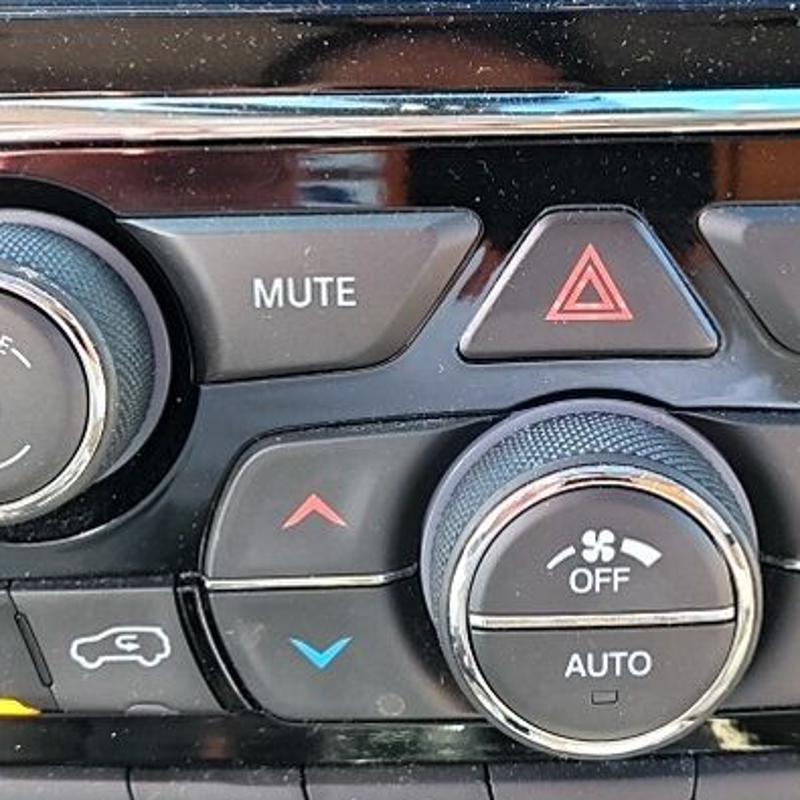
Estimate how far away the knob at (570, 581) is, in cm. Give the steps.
Endpoints: (590, 400), (590, 761)
True size ≈ 4.5 cm
Size in pixels = 761 - 400 = 361 px
Focal length ≈ 1500 px
Distance from the camera = focal length · true size / size in pixels = 1500 · 4.5 / 361 = 18.7 cm
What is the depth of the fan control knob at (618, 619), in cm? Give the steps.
Endpoints: (443, 619), (757, 619)
True size ≈ 4.1 cm
Size in pixels = 757 - 443 = 314 px
Distance from the camera = focal length · true size / size in pixels = 1500 · 4.1 / 314 = 19.6 cm
